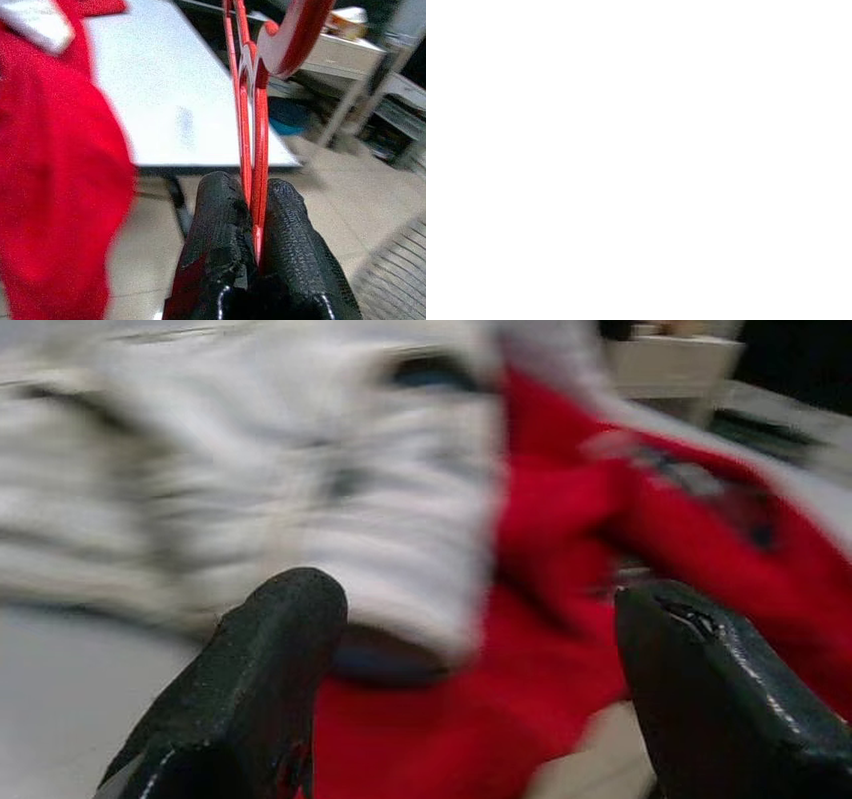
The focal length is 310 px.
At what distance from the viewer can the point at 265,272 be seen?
61 millimetres

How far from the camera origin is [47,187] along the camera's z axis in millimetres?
214

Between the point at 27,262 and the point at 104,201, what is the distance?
6.4 cm

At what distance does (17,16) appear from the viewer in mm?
297

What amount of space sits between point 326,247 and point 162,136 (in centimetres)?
28.6

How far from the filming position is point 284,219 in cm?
6.7

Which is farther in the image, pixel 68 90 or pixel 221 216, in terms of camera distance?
pixel 68 90

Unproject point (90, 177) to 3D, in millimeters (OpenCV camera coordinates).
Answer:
(-94, 14, 236)

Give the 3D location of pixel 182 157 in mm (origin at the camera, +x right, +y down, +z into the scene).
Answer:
(-33, -3, 318)

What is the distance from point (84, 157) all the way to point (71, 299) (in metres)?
0.10

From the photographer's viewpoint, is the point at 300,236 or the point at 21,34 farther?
the point at 21,34

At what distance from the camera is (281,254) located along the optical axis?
0.197 feet

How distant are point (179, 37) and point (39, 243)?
0.52 meters

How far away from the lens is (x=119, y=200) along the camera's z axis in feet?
0.84

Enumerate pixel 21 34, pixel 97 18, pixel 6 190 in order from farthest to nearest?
1. pixel 97 18
2. pixel 21 34
3. pixel 6 190

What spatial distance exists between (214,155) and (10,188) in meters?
0.19

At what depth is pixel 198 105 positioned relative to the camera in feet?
1.35

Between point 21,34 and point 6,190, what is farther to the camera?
point 21,34

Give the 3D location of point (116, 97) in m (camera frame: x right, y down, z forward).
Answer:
(-0.116, -0.074, 0.370)

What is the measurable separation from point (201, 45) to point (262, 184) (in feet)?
1.98

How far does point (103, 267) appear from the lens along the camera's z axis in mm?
234

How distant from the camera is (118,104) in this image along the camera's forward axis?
359 mm

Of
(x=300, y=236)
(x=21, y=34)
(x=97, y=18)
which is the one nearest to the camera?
(x=300, y=236)
